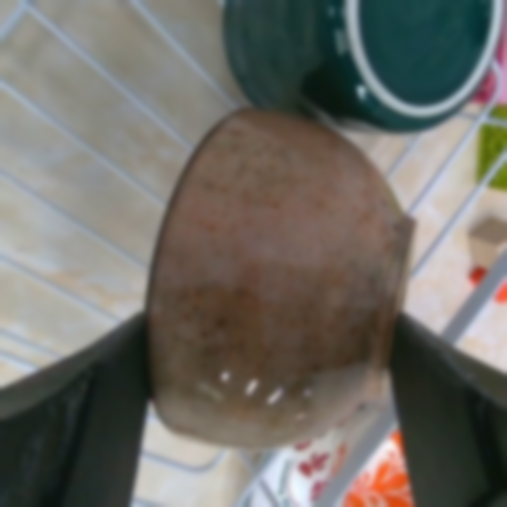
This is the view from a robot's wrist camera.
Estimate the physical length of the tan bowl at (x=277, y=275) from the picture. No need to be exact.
about 0.10 metres

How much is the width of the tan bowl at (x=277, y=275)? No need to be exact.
about 0.07 metres

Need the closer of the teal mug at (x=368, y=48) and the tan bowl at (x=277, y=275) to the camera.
the tan bowl

